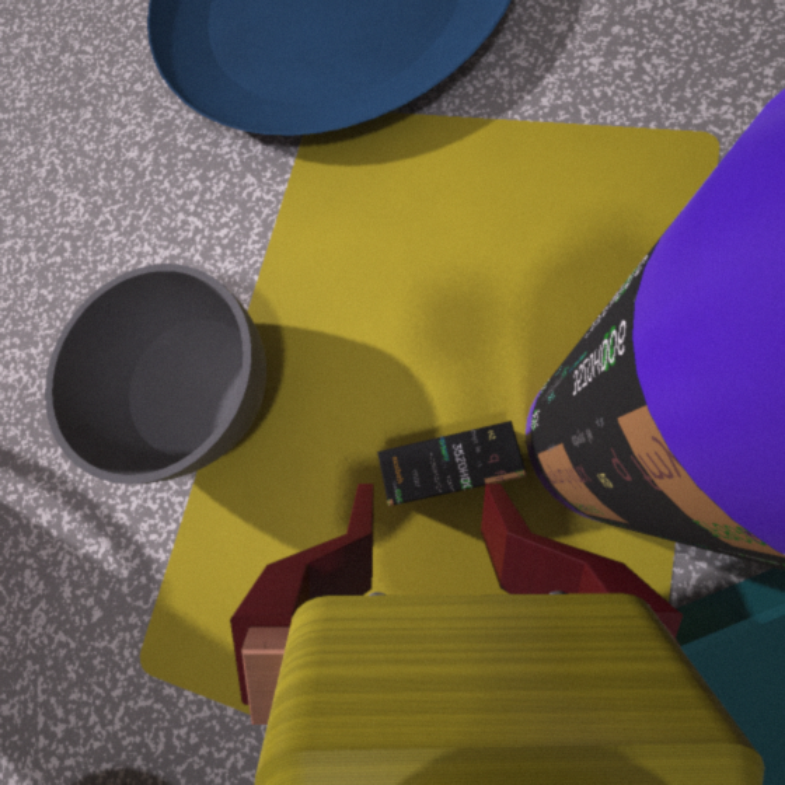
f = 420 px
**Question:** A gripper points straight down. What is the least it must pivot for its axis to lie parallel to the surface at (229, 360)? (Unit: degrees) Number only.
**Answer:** 90

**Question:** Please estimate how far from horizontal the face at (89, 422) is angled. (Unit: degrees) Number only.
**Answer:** 76

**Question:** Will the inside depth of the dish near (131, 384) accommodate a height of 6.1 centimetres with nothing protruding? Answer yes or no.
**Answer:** no

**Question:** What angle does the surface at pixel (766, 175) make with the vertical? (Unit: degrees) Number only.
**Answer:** 28

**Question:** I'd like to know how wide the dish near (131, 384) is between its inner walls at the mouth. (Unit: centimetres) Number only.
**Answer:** 8.9

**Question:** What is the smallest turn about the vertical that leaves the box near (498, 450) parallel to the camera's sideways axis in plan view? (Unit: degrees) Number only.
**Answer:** 12

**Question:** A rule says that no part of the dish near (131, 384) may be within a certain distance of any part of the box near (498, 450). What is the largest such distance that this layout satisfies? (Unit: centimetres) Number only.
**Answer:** 5.6

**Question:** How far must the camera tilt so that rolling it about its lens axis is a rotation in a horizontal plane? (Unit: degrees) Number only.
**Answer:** 16

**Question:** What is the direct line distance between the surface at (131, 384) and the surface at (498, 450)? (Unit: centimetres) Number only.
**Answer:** 18.3

